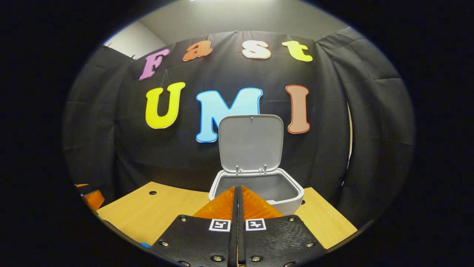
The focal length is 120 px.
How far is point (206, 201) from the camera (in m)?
0.530
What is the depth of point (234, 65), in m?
0.561
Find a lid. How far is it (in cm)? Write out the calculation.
Pixel: (250, 132)
Edges: (219, 143), (282, 143)
Apparent size = 282 − 219 = 63 px
Real size ≈ 19.5 cm
Distance from the camera = focal length × real size ÷ apparent size = 120 × 19.5 ÷ 63 = 37.1 cm
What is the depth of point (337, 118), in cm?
52.3
